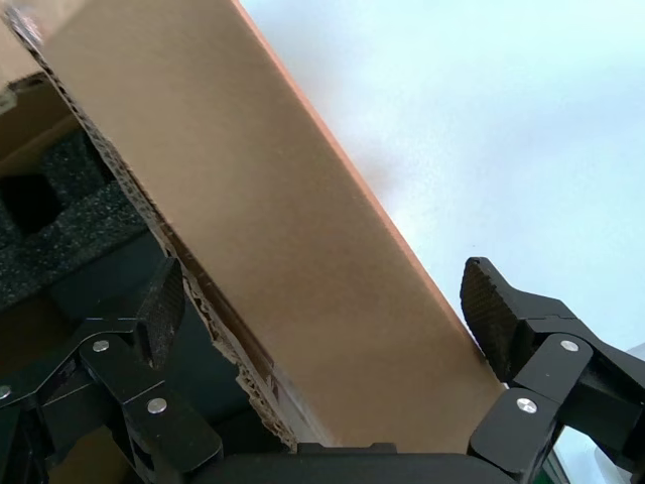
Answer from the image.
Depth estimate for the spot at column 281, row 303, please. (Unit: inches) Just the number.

5.5

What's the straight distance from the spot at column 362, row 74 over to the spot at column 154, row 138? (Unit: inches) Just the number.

9.9

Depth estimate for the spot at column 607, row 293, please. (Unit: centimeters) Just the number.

42.0

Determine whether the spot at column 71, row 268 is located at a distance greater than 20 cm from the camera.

Yep.

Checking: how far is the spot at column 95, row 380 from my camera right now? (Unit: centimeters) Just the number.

9.7

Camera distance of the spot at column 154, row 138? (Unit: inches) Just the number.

5.4

